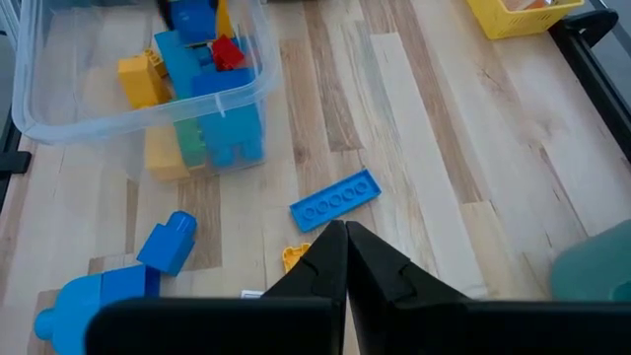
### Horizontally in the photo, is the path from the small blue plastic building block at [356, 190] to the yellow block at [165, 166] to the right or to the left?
left

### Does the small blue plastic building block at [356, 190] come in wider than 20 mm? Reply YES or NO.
YES

